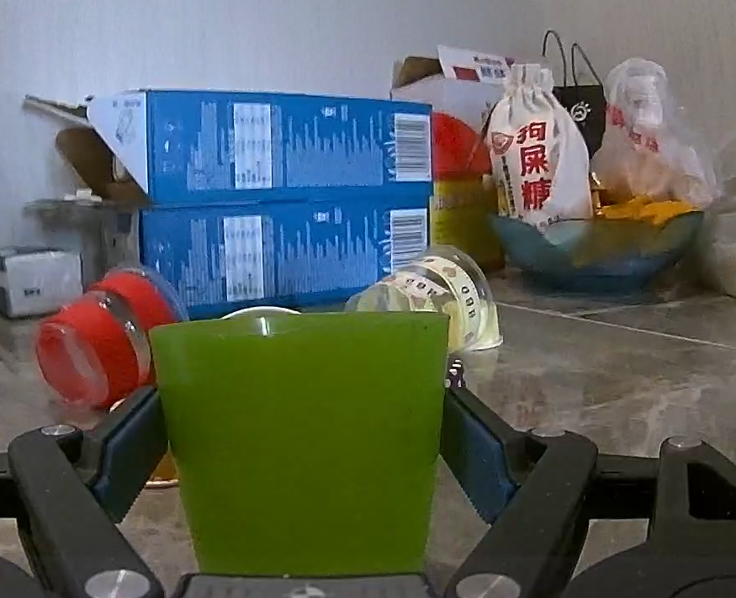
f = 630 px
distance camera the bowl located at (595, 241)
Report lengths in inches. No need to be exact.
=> approximately 22 in
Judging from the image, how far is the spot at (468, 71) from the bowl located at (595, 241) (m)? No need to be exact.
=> approximately 0.42 m
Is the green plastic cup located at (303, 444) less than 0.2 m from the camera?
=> yes
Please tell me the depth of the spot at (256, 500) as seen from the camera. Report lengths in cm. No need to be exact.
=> approximately 13 cm
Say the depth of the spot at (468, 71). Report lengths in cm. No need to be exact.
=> approximately 87 cm
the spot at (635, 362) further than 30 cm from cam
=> yes
